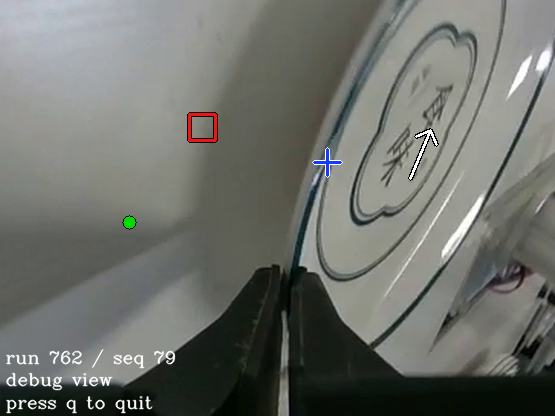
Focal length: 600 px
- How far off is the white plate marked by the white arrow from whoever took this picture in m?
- 0.216 m
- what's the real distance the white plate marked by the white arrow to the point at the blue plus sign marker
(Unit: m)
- 0.068 m
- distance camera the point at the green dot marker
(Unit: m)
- 0.135 m
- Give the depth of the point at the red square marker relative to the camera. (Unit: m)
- 0.136 m
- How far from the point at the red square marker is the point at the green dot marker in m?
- 0.027 m
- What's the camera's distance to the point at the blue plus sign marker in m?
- 0.165 m
